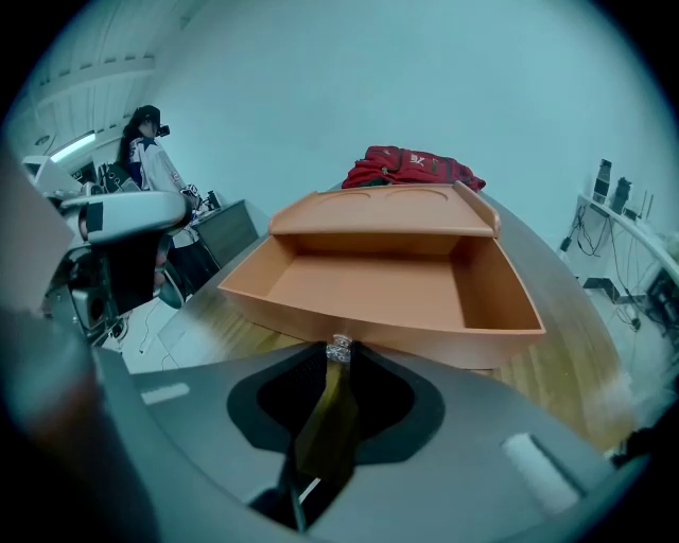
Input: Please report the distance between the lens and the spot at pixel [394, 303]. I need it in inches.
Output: 5.7 inches
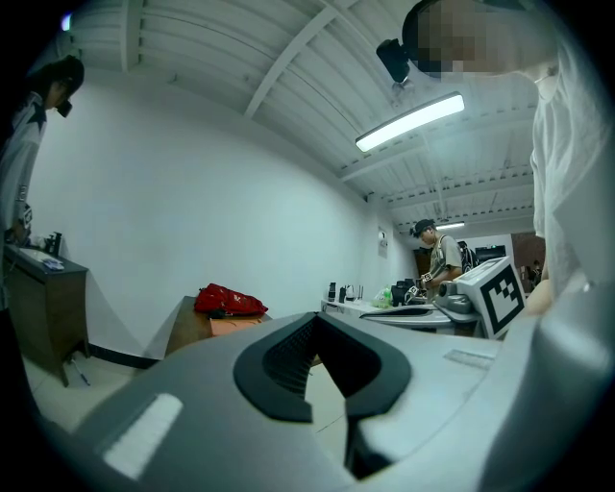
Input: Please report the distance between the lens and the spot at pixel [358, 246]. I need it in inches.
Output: 101.1 inches
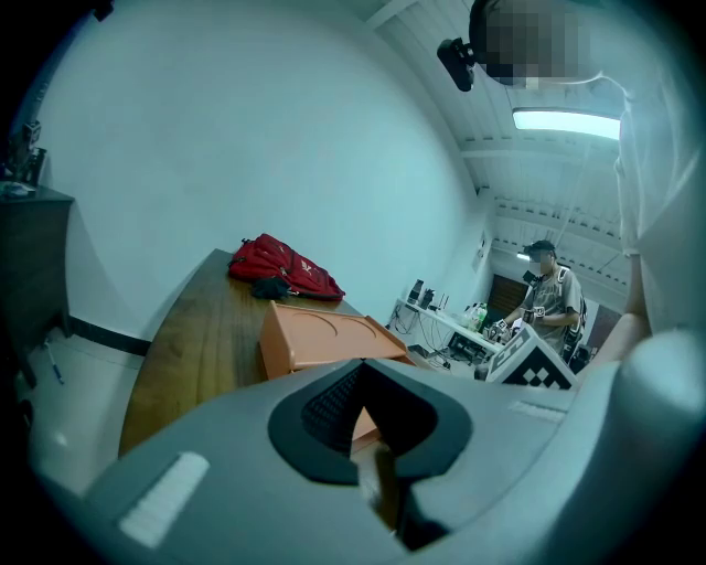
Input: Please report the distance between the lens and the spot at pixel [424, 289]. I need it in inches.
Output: 75.5 inches
